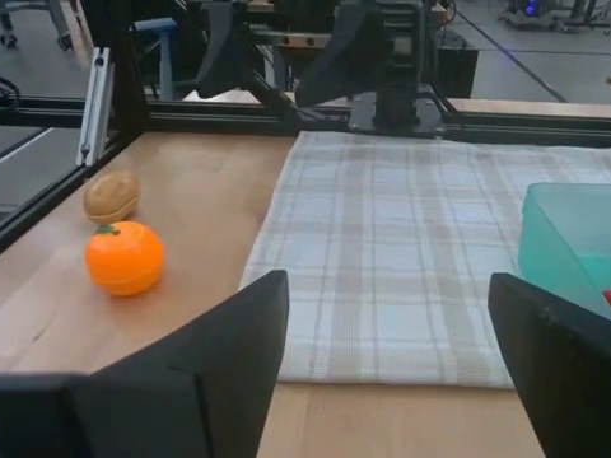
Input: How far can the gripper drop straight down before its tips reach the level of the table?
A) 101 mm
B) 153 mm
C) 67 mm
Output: B)
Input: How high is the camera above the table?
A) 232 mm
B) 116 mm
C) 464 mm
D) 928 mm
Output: A)
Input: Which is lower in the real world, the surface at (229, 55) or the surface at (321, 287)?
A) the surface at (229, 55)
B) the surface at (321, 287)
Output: B)
